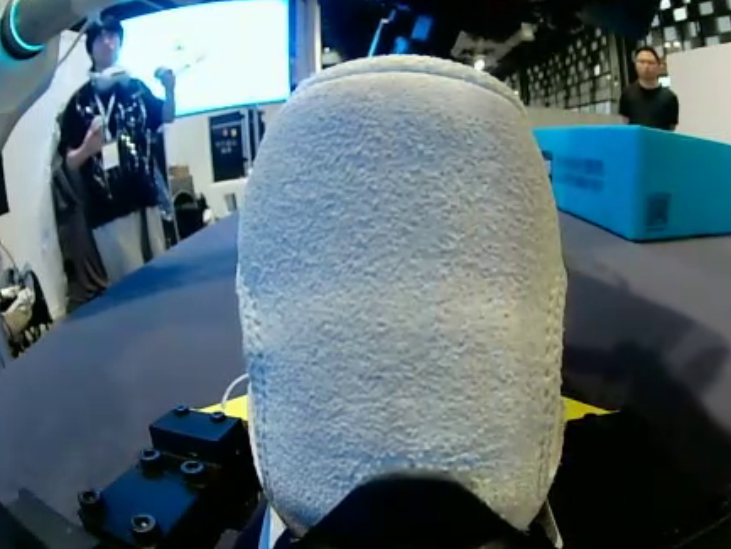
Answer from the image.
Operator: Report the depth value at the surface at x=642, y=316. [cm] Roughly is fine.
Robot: about 19 centimetres
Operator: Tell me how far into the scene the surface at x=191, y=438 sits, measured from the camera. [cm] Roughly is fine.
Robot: about 7 centimetres
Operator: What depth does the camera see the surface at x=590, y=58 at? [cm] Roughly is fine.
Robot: about 458 centimetres
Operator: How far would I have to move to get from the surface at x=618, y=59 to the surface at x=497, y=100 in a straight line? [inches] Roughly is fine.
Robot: about 274 inches
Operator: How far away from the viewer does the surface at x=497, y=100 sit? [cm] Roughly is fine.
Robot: about 6 centimetres
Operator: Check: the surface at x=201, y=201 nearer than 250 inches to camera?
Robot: yes
